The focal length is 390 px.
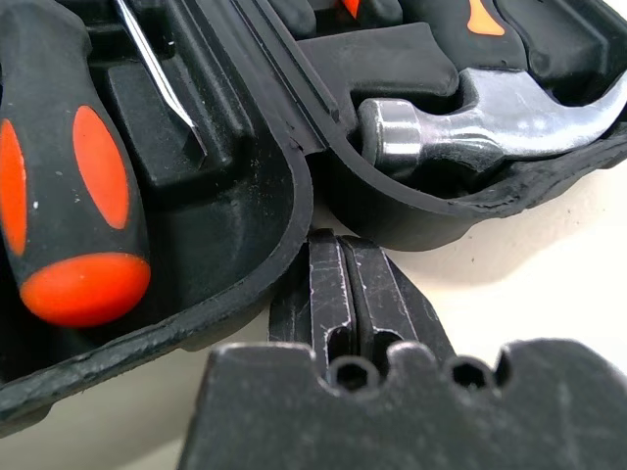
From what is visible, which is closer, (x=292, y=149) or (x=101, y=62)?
(x=292, y=149)

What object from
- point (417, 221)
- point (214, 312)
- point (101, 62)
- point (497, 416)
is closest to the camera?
point (497, 416)

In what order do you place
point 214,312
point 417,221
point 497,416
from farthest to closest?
point 417,221
point 214,312
point 497,416

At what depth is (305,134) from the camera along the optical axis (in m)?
0.089

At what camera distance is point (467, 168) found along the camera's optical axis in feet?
0.358

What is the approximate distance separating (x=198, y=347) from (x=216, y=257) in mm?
26

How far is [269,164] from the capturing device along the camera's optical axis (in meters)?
0.090

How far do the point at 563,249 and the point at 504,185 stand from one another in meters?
0.036

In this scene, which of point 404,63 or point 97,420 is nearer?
point 97,420

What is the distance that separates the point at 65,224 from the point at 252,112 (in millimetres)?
48

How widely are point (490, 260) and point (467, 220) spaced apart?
29 millimetres

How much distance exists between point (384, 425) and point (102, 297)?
58mm

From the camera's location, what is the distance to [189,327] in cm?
6.3

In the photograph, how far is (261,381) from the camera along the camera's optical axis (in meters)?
0.047

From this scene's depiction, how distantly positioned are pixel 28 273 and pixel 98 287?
0.012m

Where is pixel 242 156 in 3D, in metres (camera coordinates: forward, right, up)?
(0.097, -0.017, 0.020)

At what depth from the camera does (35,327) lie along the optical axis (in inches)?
3.02

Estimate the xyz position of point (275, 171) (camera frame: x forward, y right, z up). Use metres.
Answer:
(0.088, -0.008, 0.014)

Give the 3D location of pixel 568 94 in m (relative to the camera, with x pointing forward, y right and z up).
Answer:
(0.137, 0.094, 0.051)

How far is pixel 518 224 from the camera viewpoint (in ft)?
0.384

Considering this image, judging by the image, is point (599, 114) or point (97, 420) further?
point (599, 114)

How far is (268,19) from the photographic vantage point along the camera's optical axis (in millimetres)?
108

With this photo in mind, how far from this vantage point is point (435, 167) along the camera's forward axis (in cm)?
10.8
